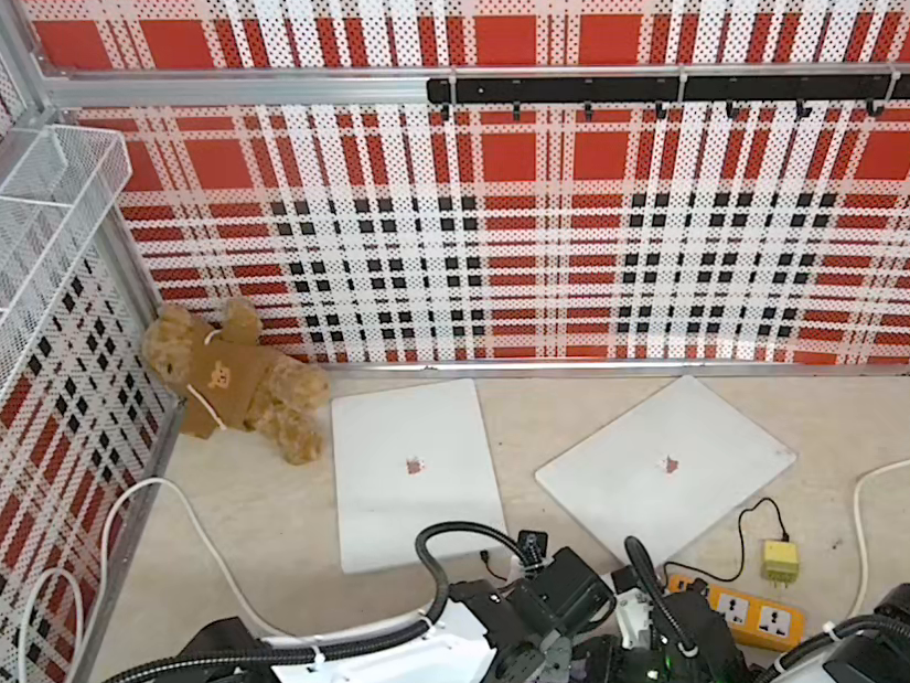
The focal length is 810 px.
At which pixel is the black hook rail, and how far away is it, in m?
(659, 92), 0.900 m
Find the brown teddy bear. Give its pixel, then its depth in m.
(224, 375), 1.115 m
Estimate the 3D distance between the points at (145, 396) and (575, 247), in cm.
66.6
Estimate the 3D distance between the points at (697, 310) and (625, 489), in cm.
31.9
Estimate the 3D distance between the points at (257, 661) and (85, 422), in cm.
70.9
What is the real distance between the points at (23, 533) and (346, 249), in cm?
52.9
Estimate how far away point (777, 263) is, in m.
1.155
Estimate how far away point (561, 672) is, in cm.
79.8
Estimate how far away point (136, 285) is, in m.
1.104
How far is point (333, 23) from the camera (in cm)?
87.4
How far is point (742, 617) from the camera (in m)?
0.940
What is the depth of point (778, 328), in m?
1.247
